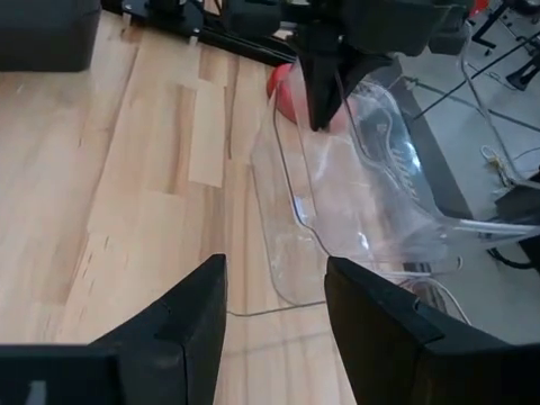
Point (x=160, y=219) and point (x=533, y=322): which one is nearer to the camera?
point (x=160, y=219)
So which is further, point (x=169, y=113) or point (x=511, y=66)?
point (x=511, y=66)
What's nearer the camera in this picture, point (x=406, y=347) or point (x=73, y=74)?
point (x=406, y=347)
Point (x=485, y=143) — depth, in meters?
2.87
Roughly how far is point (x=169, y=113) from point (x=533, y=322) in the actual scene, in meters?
2.10
